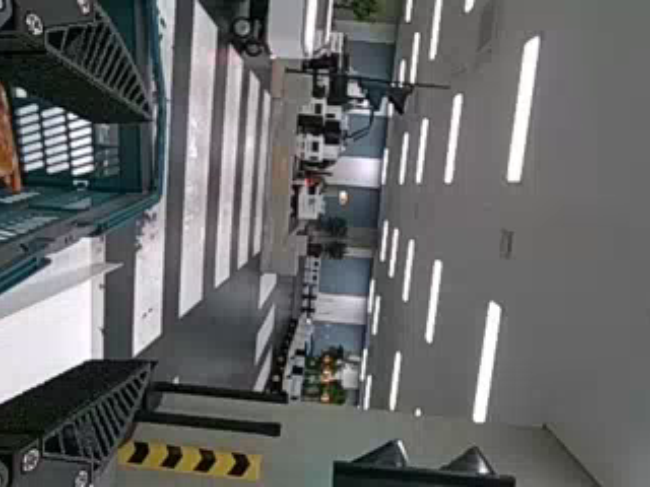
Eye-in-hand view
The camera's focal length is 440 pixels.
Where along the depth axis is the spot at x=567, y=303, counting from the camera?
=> 9.8 ft
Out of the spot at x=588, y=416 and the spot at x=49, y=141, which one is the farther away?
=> The spot at x=588, y=416
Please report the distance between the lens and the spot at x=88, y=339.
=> 2.0 ft
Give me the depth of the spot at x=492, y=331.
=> 13.7 ft
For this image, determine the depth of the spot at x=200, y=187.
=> 11.3 ft
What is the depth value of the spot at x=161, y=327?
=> 9.5 ft
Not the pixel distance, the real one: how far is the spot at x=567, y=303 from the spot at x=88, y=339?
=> 10.2 ft
